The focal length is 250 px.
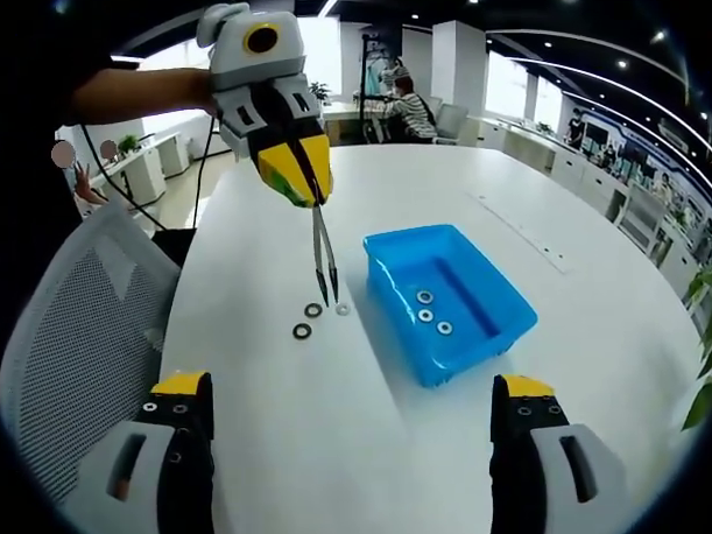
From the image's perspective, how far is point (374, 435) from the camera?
0.526ft

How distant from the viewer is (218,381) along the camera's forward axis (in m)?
0.186

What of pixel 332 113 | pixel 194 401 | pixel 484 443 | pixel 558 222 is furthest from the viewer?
pixel 332 113

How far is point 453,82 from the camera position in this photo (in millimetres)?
2907

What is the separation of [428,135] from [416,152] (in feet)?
5.083

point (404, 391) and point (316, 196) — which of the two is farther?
point (404, 391)

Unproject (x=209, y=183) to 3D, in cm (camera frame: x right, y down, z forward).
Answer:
(-182.9, -104.1, 255.8)

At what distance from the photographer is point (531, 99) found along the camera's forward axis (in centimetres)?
351.3

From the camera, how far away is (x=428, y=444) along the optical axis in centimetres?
15.2

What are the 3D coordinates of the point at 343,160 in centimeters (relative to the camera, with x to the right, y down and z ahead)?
(-3.7, -30.6, 66.1)

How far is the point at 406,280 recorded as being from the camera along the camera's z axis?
0.950ft

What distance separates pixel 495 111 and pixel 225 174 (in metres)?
5.333

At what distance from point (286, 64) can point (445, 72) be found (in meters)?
4.376

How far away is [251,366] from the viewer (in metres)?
0.203

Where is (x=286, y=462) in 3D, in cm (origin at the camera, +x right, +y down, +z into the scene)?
(-5.3, 14.9, 13.9)

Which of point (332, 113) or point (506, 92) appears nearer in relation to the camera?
point (332, 113)

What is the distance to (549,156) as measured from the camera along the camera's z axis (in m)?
2.263

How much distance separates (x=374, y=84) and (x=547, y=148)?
2.152m

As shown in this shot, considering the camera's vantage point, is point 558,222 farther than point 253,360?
Yes

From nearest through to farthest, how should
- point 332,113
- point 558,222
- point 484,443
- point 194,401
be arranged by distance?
point 194,401 → point 484,443 → point 558,222 → point 332,113

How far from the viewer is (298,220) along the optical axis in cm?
39.8

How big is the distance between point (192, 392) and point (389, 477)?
150mm

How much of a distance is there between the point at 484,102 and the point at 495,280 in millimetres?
4842
